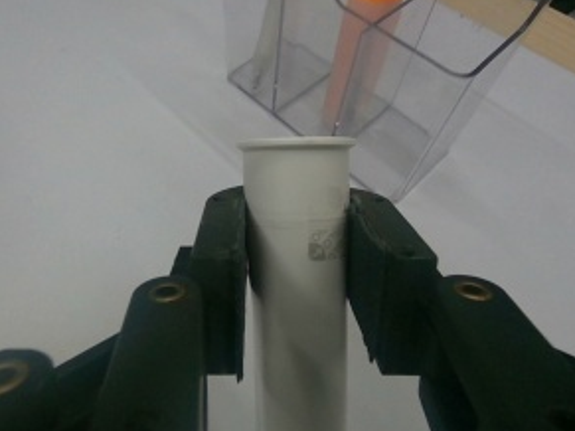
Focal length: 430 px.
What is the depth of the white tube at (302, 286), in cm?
9.2
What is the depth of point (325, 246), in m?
0.088
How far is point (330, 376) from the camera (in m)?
0.092
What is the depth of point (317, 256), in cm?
8.8
